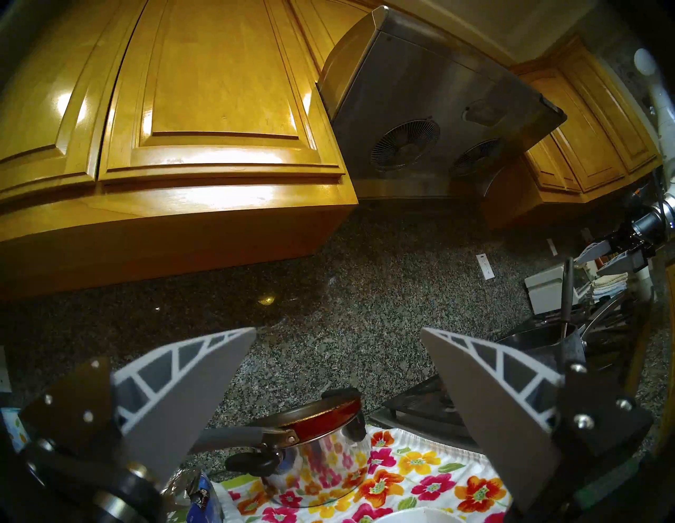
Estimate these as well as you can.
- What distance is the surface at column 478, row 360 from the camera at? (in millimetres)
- 74 millimetres.
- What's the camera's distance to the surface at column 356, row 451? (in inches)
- 14.1 inches.
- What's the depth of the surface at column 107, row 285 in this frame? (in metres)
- 0.504 metres.
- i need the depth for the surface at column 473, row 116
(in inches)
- 26.1 inches.
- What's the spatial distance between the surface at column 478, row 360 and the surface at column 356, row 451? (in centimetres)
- 38.1 centimetres.
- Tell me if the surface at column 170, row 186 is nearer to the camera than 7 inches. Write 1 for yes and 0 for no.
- 0
